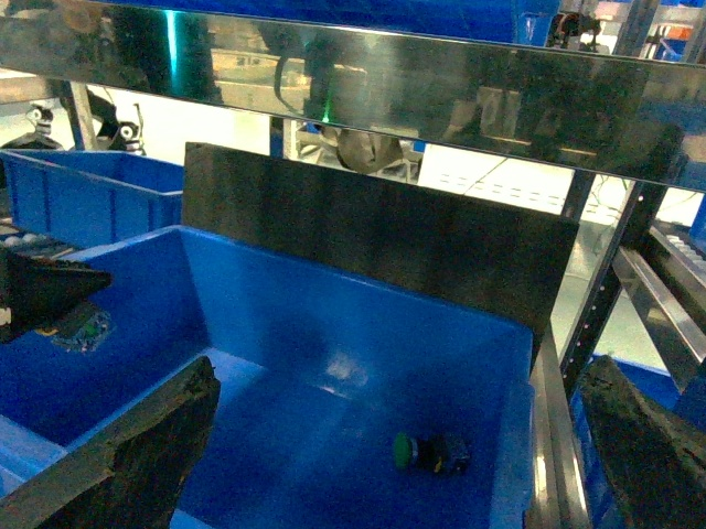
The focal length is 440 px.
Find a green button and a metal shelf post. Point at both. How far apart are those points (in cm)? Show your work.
Green button: at (425, 452), depth ≈ 47.1 cm
Metal shelf post: at (607, 299), depth ≈ 85.9 cm
Offset in the image plane ≈ 43.4 cm
Depth offset = 85.9 − 47.1 = 38.8 cm
Straight-line distance = √(offset in the image plane² + depth offset²) = √(43.4² + 38.8²) = 58.2 cm
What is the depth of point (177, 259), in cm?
58.9
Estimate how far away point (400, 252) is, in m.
0.51
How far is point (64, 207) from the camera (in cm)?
93.3
